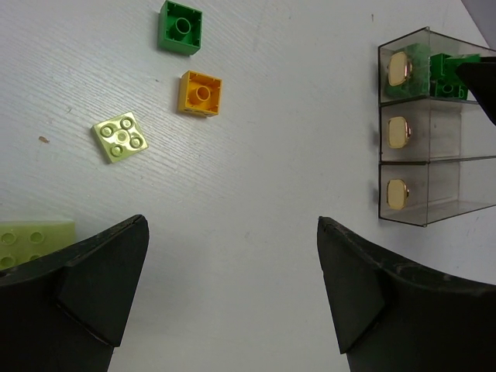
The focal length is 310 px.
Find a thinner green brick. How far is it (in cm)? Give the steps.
Location: (180, 22)
Endpoints: (159, 26), (201, 29)
Apparent size = sqrt((201 - 159)**2 + (29 - 26)**2) = 42 px
Physical size ~ 3.5 cm
Depth = focal length * physical size / apparent size = 310 * 3.5 / 42 = 25.8 cm
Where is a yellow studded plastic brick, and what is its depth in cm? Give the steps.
Location: (119, 135)
Endpoints: (100, 146), (139, 127)
Apparent size = sqrt((139 - 100)**2 + (146 - 127)**2) = 43 px
Physical size ~ 3.3 cm
Depth = focal length * physical size / apparent size = 310 * 3.3 / 43 = 23.8 cm
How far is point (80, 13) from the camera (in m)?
0.232
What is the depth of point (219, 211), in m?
0.303
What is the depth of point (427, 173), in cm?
36.3
